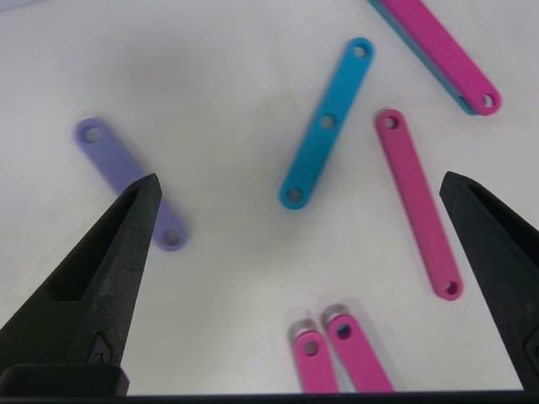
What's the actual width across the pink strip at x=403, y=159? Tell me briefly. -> Something like 19 mm.
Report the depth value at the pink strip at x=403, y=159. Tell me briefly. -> Approximately 228 mm.
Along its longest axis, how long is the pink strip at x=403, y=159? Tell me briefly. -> Around 127 mm, longest side.
